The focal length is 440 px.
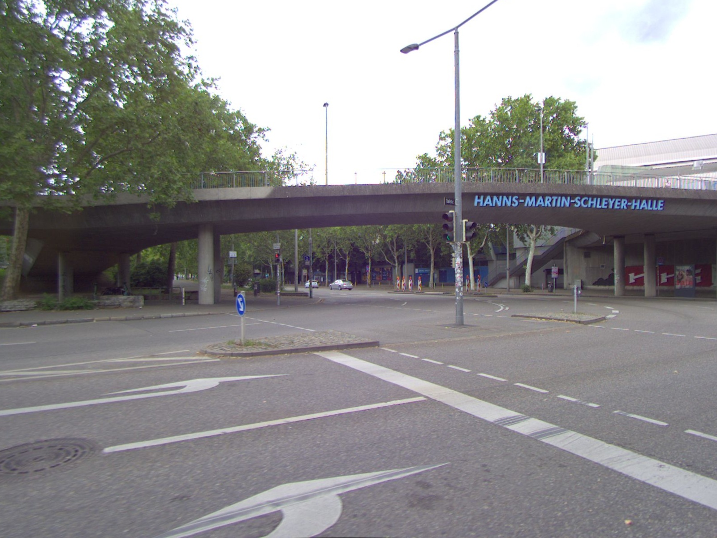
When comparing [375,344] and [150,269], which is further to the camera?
[150,269]

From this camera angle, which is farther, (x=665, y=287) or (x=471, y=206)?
(x=665, y=287)

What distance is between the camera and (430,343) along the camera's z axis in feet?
30.5

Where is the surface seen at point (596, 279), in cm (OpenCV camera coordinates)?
(2702, 118, 5073)

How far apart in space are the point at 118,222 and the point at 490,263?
2278 inches

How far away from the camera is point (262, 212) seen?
76.9 ft

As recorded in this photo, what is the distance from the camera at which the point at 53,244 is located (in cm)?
2956

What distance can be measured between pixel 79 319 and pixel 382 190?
15139 mm

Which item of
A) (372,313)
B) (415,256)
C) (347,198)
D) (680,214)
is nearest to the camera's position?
(372,313)

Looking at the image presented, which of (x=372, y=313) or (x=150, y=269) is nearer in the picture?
(x=372, y=313)

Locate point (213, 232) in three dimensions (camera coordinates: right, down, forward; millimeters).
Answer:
(-9094, -2189, 27446)

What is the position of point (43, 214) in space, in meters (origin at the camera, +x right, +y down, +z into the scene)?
(-14.93, -2.47, 20.62)

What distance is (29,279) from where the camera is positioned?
147 feet

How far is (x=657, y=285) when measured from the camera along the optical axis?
45381 mm

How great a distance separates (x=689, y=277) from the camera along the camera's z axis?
1408 inches

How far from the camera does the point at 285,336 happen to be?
29.3ft

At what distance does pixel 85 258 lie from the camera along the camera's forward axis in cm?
3788

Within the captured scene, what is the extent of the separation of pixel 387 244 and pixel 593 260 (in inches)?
1116

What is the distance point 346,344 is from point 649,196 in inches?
1059

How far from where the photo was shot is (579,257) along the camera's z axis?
52260 millimetres

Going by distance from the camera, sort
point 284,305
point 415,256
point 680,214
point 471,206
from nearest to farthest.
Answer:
point 284,305 < point 471,206 < point 680,214 < point 415,256

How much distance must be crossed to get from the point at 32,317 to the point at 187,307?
18.2 ft

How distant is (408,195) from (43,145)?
16.7 metres
